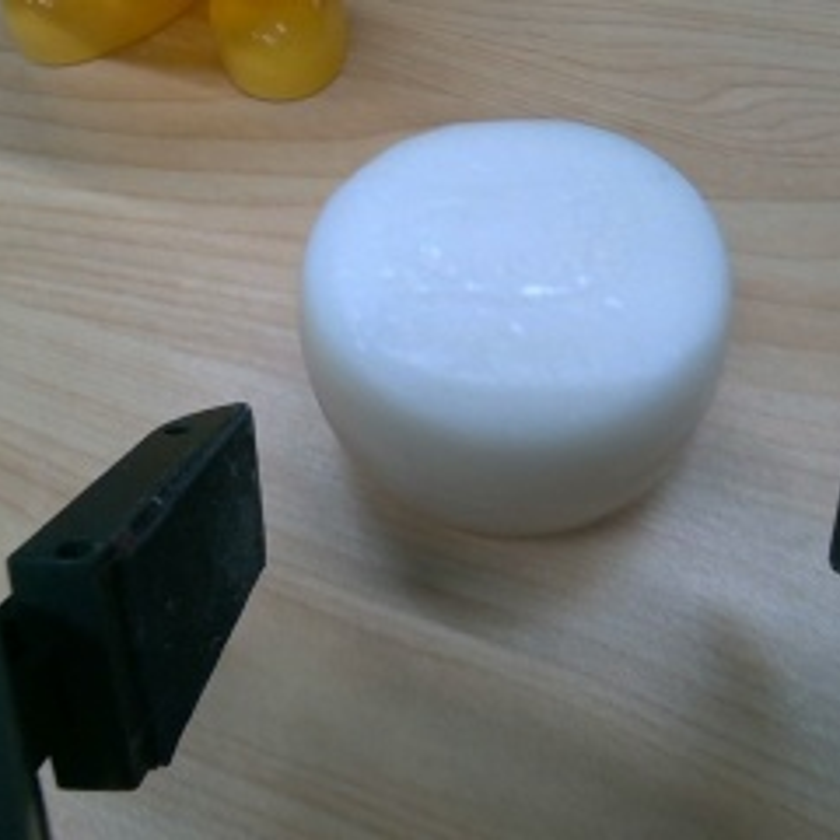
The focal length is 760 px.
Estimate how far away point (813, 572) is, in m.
0.12
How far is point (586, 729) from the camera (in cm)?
11.1
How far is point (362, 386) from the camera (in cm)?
10.2
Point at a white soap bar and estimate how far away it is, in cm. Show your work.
Location: (519, 288)
Opposite edges: (302, 327), (726, 327)
Size in pixels = 726 - 302 = 424 px
Real size ≈ 5.8 cm
Distance = focal length · real size / size in pixels = 760 · 5.8 / 424 = 10.4 cm
